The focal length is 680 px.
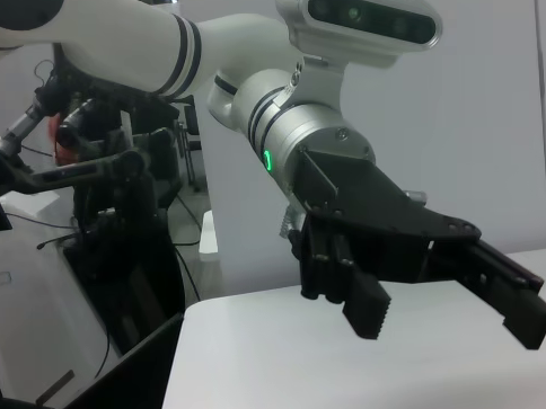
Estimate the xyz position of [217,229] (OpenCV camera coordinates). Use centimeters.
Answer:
(-6.7, 3.0, 82.4)

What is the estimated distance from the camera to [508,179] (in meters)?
0.802

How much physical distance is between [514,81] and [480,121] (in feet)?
0.190

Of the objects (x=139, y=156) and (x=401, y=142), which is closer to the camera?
(x=401, y=142)

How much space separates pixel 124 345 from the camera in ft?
5.785

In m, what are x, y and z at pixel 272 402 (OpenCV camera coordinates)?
(0.000, 0.155, 0.542)

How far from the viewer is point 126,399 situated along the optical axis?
667 millimetres

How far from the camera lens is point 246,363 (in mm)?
620

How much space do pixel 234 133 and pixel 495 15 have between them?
32.2cm

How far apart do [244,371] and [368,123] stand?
33.1cm

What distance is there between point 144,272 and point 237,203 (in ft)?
3.256

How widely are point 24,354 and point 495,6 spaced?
54.97 inches

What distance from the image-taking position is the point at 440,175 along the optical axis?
0.803 m

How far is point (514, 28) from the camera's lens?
0.760 metres

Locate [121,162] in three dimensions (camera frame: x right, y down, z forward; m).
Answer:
(-0.337, -0.093, 1.523)

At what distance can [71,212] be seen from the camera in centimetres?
169.3

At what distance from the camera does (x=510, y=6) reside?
29.66 inches

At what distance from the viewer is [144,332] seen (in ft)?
5.796

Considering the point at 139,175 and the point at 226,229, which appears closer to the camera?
the point at 226,229

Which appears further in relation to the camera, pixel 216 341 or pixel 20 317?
pixel 20 317

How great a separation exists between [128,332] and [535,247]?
1.185 metres

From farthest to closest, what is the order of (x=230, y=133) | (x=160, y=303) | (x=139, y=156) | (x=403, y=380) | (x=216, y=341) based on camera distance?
(x=160, y=303) → (x=139, y=156) → (x=230, y=133) → (x=216, y=341) → (x=403, y=380)

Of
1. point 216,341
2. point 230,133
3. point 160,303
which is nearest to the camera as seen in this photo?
point 216,341
